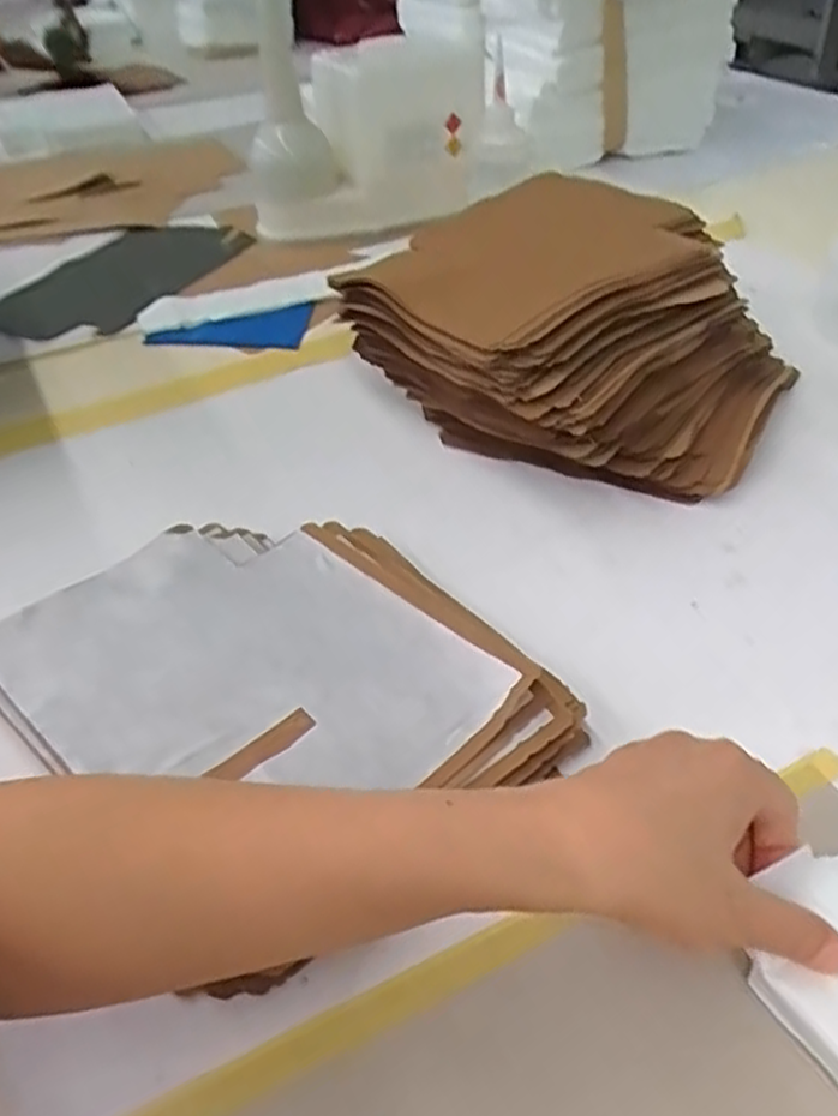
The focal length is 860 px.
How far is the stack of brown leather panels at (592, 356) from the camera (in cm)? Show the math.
Opposite edges: (333, 277), (792, 386)
True span ≈ 33.8 cm
Span in the image = √((792 − 333)² + (386 − 277)²) = 472 px
Depth = focal length × true span ÷ span in the image = 860 × 33.8 ÷ 472 = 61.6 cm
